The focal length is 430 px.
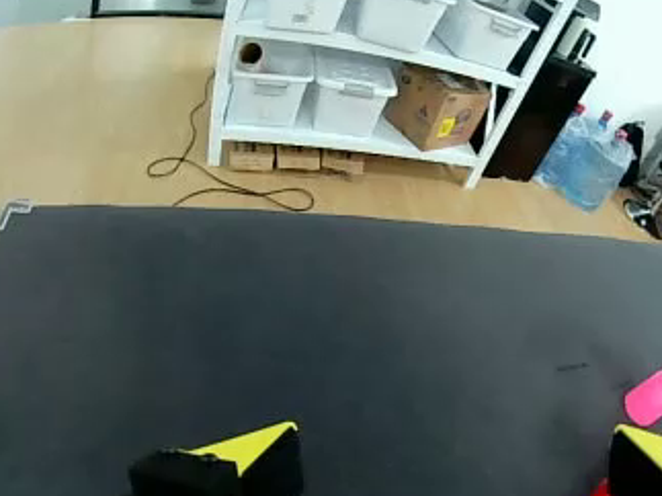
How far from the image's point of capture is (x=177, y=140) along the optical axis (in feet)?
5.337

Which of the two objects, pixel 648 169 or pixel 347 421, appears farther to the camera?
pixel 648 169

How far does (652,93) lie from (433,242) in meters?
2.508

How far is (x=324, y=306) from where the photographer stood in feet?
1.110

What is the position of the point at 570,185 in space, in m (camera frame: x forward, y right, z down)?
(1.930, 1.194, -0.337)

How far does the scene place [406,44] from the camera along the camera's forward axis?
4.262ft

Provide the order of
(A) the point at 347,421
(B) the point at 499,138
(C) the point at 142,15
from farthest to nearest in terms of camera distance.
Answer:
(C) the point at 142,15
(B) the point at 499,138
(A) the point at 347,421

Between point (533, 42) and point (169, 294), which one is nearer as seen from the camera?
point (169, 294)

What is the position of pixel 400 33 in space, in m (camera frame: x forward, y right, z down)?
(1.269, 0.186, -0.695)

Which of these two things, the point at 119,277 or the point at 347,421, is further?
the point at 119,277

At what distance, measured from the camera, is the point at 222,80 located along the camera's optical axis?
1.371 meters

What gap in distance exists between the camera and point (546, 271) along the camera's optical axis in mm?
430

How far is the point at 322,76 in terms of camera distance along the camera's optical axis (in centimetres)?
143.0

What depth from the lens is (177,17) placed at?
2.600m

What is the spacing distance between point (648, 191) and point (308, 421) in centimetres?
277.0

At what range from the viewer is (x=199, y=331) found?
29.9 centimetres

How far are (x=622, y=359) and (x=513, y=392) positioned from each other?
156 millimetres

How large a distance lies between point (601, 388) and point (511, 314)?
115 mm

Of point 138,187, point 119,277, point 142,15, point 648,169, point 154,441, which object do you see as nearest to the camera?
point 154,441

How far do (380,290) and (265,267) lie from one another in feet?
0.323

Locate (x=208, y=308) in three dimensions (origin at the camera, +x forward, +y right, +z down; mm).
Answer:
(313, -94, 43)

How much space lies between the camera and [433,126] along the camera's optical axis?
62.00 inches

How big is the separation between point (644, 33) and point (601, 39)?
291mm
